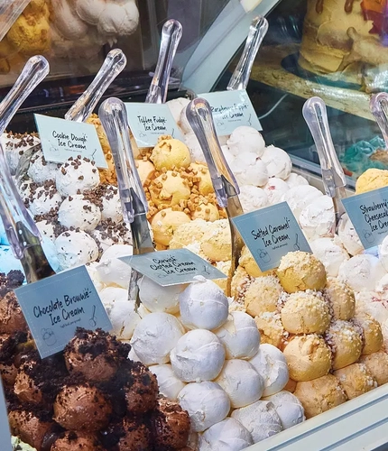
Find the distance between the chocolate ice cream scoop @ <81, 408> and the camera.
A: 18 inches
B: 39 inches

B: 39 inches

Along the viewing direction, how far away is the spot at <97, 61>?
A: 64 inches
B: 259 inches
C: 32 inches
D: 129 inches

A: 64 inches

If you measured straight from the white ice cream ball @ <156, 337> to the scoop of yellow ice cream @ <319, 395> with a ruler, what would you get?
A: 7 inches
B: 16 inches
C: 2 inches
D: 3 inches

A: 7 inches

What is the distance between the camera and the white ice cream ball @ <156, 337>?
A: 29 inches
B: 42 inches

B: 42 inches

Quick one: depth of the handwritten label card @ <172, 267>?
A: 21 inches
B: 45 inches

B: 45 inches

distance from camera to the spot at <40, 137>?
A: 58 inches
B: 106 inches

A: 58 inches

Not the pixel distance, the real one: how far is the chocolate ice cream scoop @ <81, 408> from the spot at <101, 27>?
A: 30 inches
B: 57 inches
C: 15 inches
D: 110 inches

A: 30 inches

I need to know if the scoop of yellow ice cream @ <319, 395> is closer than 21 inches to the camera.
A: No
B: Yes

A: No

